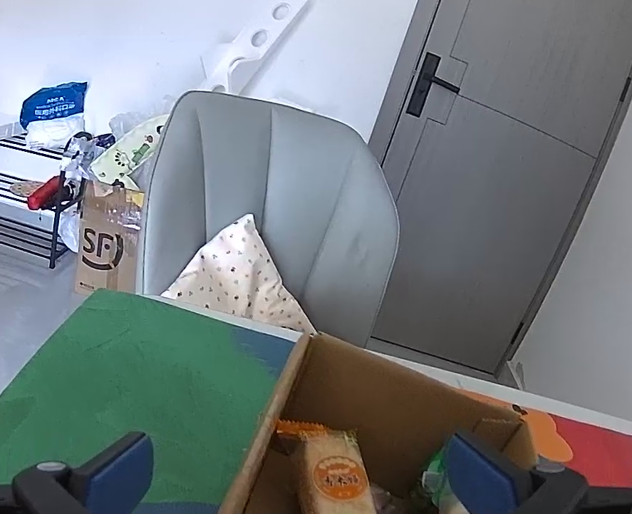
The surface at (396, 386) has a depth from the camera of three hundred twenty-three millimetres.
The surface at (158, 154) has a depth from the camera of seven hundred forty-four millimetres.
The surface at (625, 481) has a depth from the camera of four hundred fifty-eight millimetres.
The surface at (469, 155) has a depth from the camera of one thousand eight hundred seventy-eight millimetres.
The surface at (348, 70) has a depth from the camera of one thousand seven hundred ninety-two millimetres.
